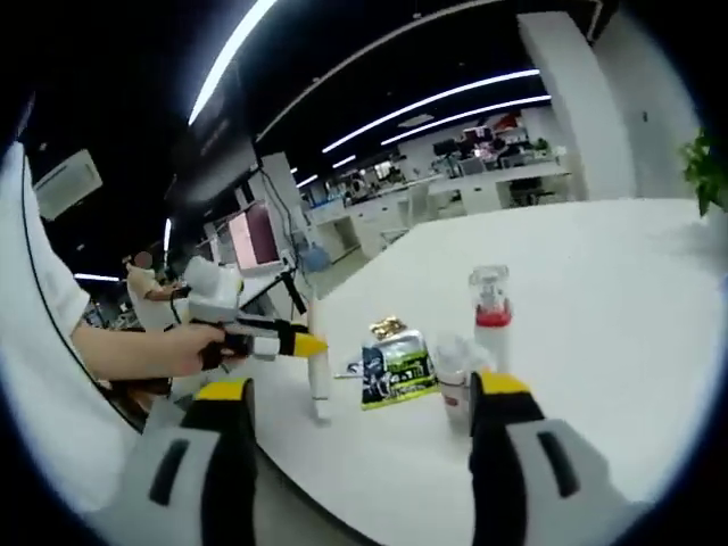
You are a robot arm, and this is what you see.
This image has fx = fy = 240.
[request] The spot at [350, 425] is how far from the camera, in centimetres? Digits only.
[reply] 28.2
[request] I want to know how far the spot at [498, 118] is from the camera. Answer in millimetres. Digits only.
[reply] 4391
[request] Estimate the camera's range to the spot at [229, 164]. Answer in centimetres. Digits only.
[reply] 56.1
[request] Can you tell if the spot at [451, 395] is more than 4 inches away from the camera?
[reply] Yes
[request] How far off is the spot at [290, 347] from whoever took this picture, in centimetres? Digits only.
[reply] 27.2
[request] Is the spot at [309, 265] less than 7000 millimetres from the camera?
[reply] Yes
